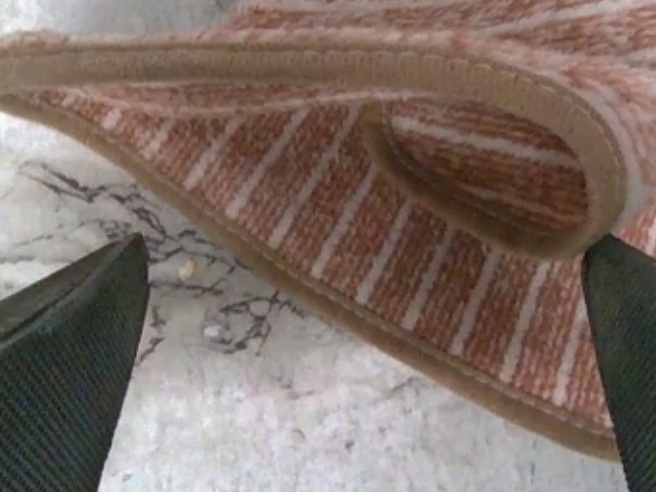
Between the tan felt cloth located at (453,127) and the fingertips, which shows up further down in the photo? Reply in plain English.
The fingertips are further down in the photo.
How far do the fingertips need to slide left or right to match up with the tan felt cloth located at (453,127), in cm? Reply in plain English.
I need to move sideways to line up with the tan felt cloth located at (453,127), and the move is 2.4 centimeters to the right.
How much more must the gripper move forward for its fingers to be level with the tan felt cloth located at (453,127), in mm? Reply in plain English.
The along-axis distance from the fingertips to the tan felt cloth located at (453,127) works out to 43 millimeters.
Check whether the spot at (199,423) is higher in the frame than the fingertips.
No.
